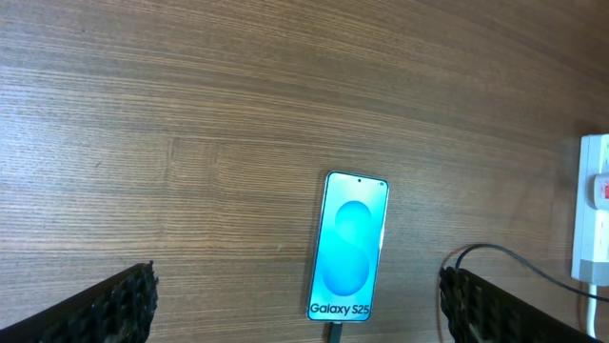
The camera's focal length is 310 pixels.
Measured along the approach axis, the fingertips are short of the phone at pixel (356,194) by 197 mm.
The lateral offset of the phone from the gripper fingertips is 51 mm to the right.
